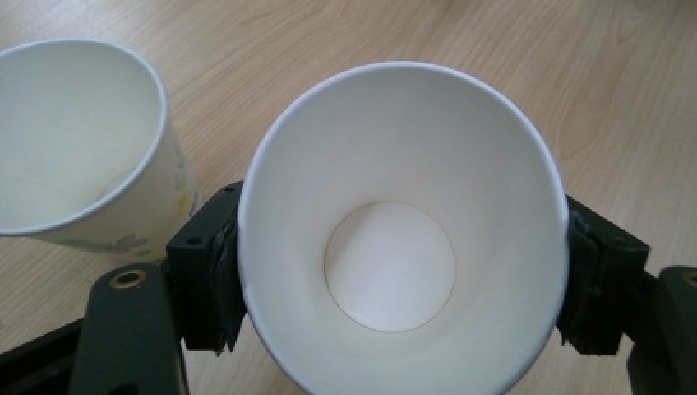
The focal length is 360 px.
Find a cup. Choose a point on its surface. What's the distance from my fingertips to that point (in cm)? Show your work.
Where the fingertips would meet: at (379, 221), depth ≈ 11.4 cm
Cup: at (403, 204), depth ≈ 13.5 cm
Ahead = object depth − fingertip depth = 13.5 − 11.4 = 2.1 cm
Right of the fingertips ≈ 1.1 cm
Down from the fingertips ≈ -0.5 cm
Straight-line distance = √(ahead² + right² + down²) = √(2.1² + 1.1² + (-0.5)²) = 2.4 cm
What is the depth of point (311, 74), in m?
0.230
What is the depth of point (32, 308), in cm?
16.2
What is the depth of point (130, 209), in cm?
11.5
